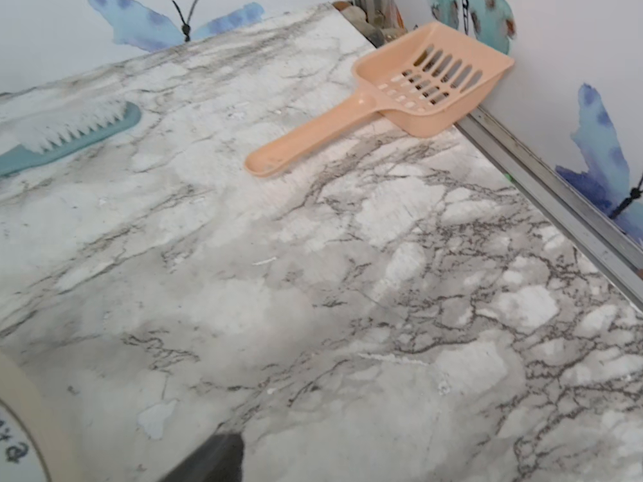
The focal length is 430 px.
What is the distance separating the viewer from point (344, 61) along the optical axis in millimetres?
365

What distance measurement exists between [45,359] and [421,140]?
0.750ft

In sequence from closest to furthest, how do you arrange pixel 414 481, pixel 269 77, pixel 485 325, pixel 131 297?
pixel 414 481 → pixel 485 325 → pixel 131 297 → pixel 269 77

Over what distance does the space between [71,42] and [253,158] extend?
25.7cm

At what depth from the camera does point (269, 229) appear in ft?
0.88

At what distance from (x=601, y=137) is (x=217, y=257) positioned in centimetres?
24.9

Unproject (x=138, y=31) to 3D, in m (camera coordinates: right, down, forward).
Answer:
(-0.159, -0.179, 0.440)

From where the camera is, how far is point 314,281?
9.37 inches

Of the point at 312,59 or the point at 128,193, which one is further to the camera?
the point at 312,59

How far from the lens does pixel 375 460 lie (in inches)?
7.03

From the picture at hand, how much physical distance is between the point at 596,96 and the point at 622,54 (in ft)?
0.11

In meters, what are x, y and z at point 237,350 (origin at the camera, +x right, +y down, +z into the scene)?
(-0.036, 0.047, 0.223)

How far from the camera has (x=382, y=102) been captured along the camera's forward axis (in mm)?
284

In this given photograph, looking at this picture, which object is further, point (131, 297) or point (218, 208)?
point (218, 208)

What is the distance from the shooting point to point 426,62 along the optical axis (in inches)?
13.19

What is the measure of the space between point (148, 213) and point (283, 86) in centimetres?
13.8

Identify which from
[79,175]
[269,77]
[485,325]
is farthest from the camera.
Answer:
[269,77]

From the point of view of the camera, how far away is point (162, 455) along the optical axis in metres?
0.20

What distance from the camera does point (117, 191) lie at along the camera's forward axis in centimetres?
31.2

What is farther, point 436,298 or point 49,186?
point 49,186

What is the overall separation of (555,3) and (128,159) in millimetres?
299

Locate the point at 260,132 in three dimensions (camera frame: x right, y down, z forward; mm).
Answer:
(-39, -73, 325)

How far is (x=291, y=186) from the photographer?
286 mm
